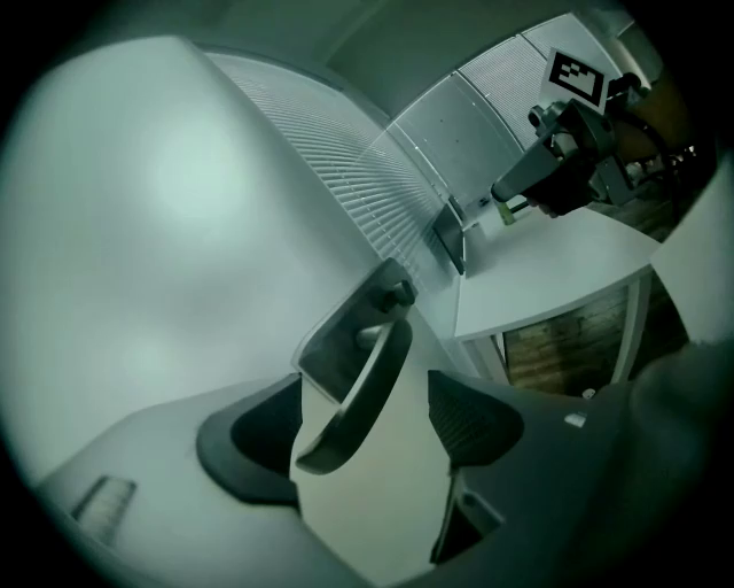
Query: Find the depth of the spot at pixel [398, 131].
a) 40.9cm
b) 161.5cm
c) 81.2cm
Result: b
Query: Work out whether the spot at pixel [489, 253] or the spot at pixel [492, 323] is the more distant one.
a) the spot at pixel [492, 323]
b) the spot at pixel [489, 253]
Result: b
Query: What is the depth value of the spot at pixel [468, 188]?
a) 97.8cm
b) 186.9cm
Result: b
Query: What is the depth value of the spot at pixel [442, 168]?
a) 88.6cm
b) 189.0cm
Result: b
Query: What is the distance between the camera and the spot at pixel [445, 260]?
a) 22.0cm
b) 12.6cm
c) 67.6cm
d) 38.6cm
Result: c
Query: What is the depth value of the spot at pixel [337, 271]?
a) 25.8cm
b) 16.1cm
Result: a
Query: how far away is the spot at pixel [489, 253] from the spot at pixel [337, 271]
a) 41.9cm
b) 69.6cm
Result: b
